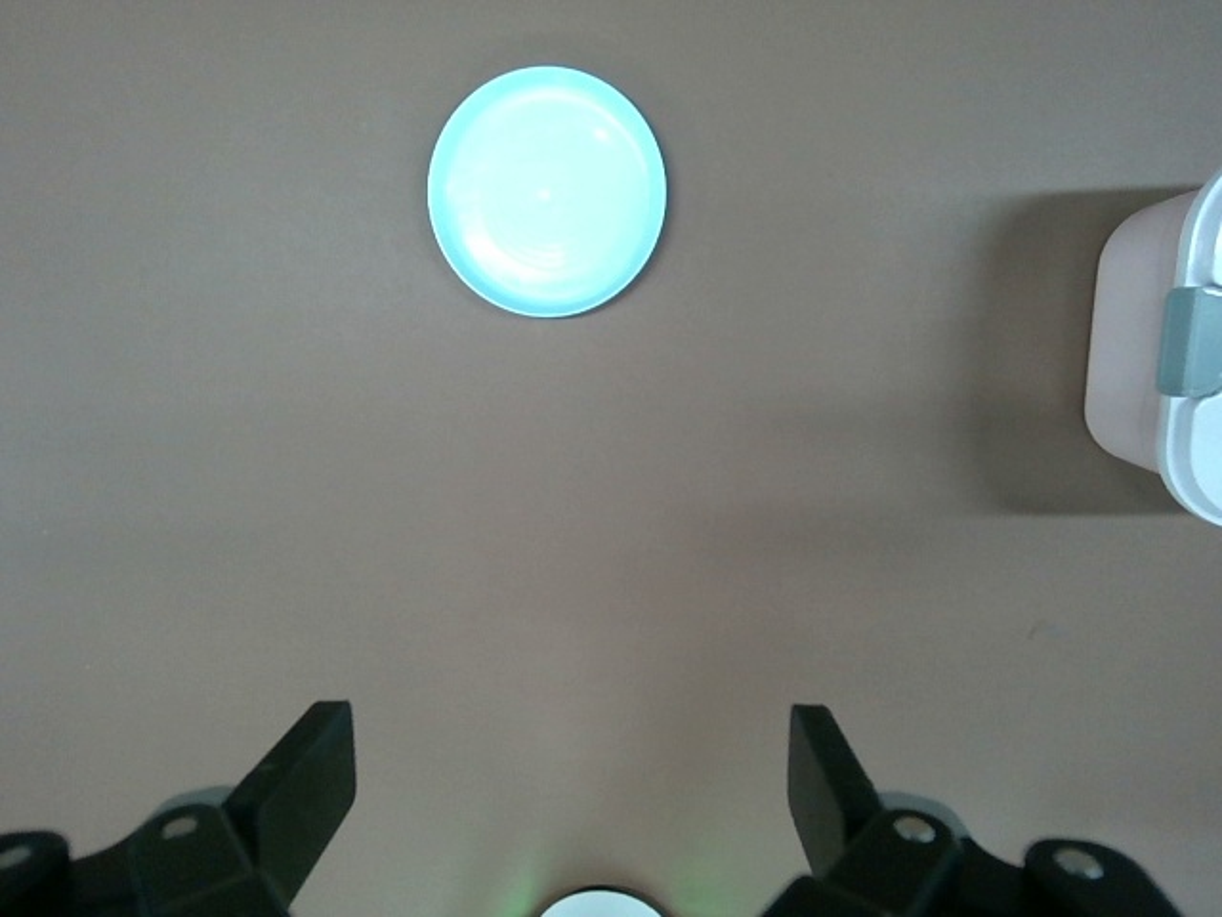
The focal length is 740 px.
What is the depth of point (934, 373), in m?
0.601
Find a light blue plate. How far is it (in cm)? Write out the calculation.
Location: (545, 170)
Edges: (547, 67), (547, 316)
Size in pixels = 316 - 67 = 249 px
Physical size ≈ 18.6 cm
Depth = focal length · physical size / size in pixels = 740 · 18.6 / 249 = 55.3 cm
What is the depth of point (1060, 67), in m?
0.553
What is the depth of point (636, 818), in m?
0.693
